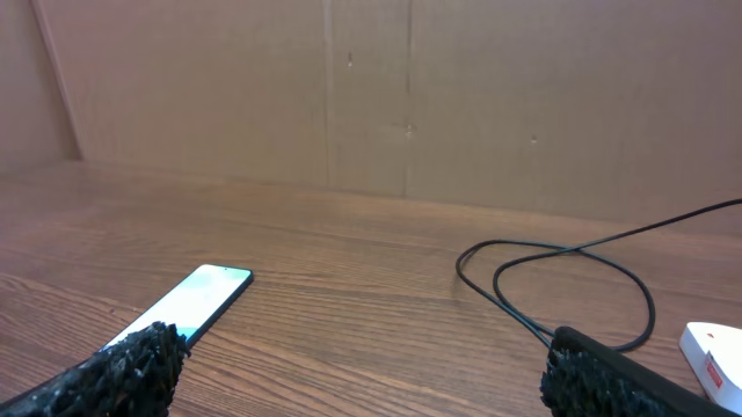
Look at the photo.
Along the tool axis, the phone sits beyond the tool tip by 24.8 centimeters.
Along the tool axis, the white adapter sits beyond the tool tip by 16.0 centimeters.
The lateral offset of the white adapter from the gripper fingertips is 27.6 centimeters right.
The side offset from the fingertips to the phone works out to 18.3 centimeters left.
